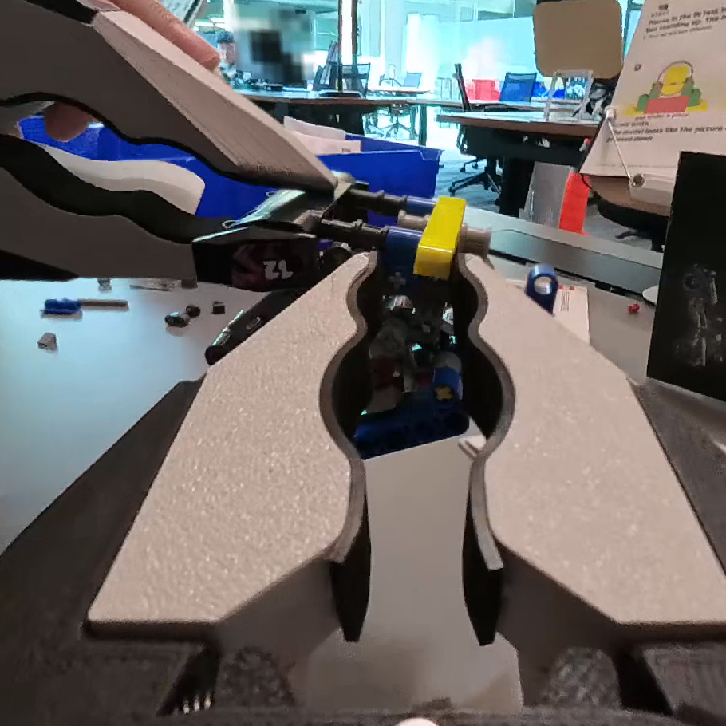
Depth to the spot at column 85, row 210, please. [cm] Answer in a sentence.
The distance from the camera to the spot at column 85, row 210 is 17.0 cm.
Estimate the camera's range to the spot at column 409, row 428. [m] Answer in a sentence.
Along the camera's viewing axis, the spot at column 409, row 428 is 0.161 m out.
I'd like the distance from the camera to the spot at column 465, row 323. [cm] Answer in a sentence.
From the viewpoint of this photo, the spot at column 465, row 323 is 12.4 cm away.
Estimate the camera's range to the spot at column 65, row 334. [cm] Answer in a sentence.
Relative to the camera, the spot at column 65, row 334 sits at a depth of 45.8 cm.
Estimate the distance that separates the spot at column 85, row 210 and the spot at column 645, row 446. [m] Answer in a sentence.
The distance from the spot at column 85, row 210 to the spot at column 645, row 446 is 0.148 m.
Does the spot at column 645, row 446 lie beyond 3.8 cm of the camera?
Yes
